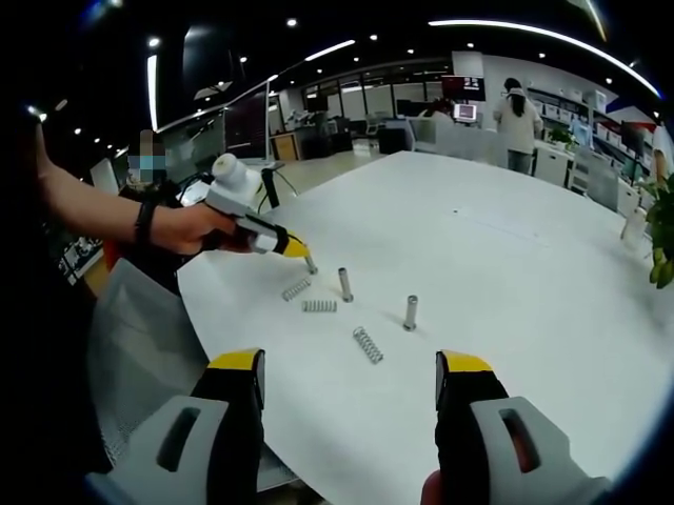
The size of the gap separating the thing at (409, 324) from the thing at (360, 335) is 4.8 centimeters.
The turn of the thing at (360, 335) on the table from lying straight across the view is 63°.
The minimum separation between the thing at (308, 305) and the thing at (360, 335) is 5.4 centimeters.
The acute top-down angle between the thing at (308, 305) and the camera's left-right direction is 6°.
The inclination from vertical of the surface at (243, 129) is 12°.
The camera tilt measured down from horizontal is 35°.
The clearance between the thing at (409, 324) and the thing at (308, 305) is 10.1 centimeters.
